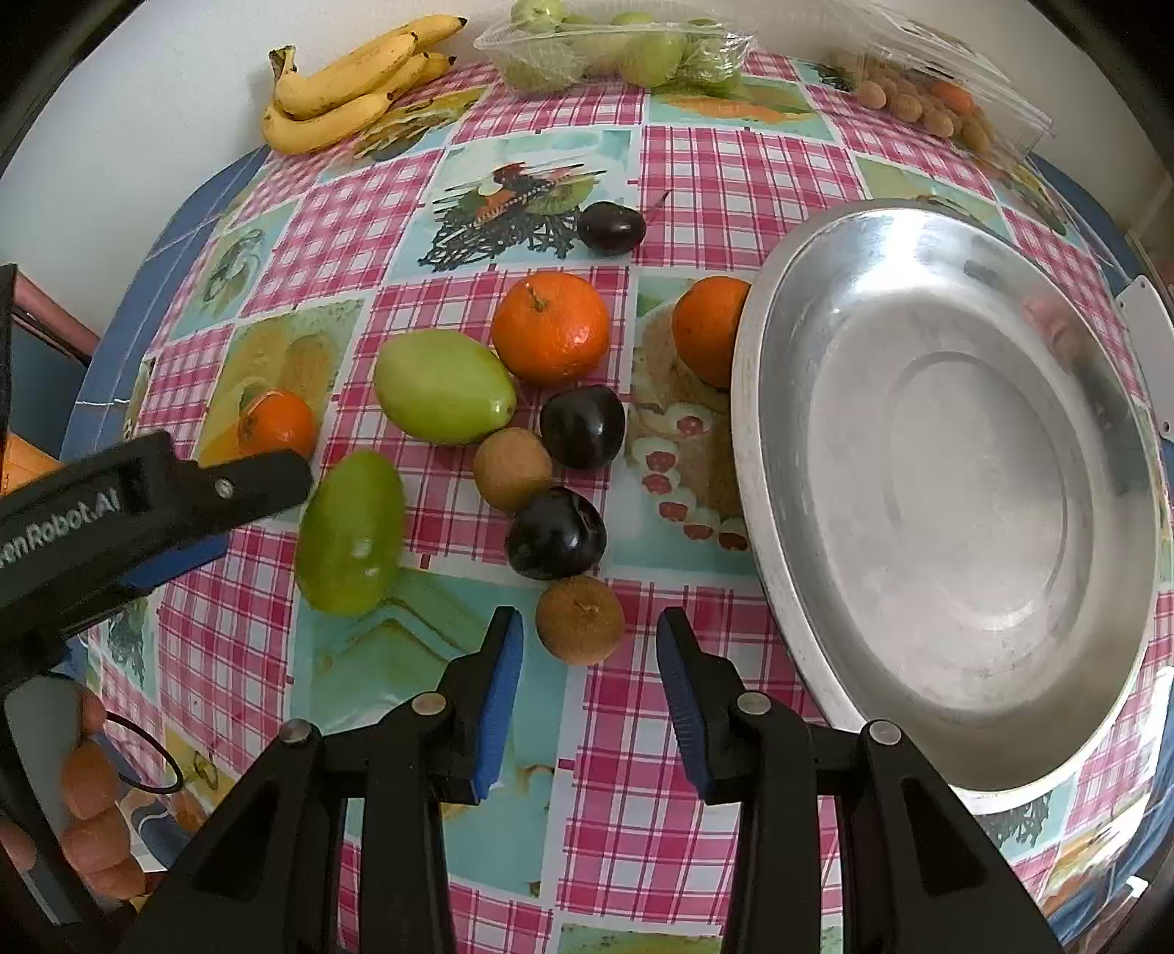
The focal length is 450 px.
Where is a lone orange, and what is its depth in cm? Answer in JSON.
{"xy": [276, 424], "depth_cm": 14.8}
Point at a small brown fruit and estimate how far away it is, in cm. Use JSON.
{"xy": [579, 618], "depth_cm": 11.9}
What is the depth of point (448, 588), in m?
0.149
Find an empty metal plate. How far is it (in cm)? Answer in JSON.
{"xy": [954, 478], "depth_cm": 12.9}
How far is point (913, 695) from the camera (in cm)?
11.4
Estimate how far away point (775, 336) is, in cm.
12.4
